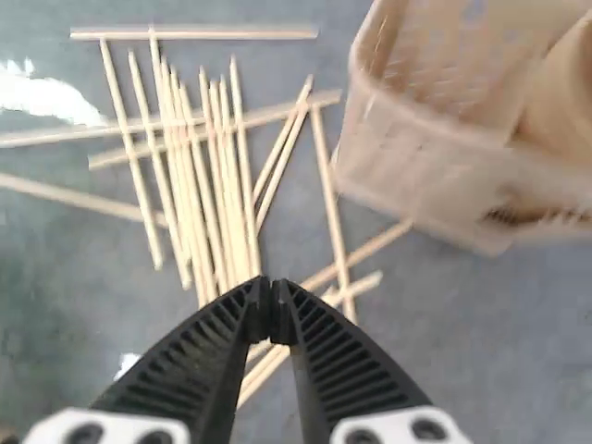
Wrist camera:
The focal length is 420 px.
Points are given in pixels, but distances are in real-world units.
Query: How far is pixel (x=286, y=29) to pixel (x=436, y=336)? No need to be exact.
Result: approx. 266 millimetres
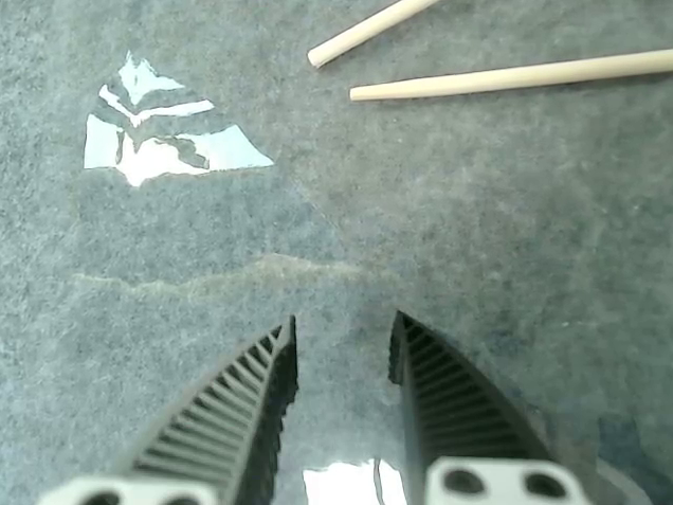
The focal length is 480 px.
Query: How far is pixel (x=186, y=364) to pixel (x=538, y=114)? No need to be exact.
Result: approx. 138 millimetres
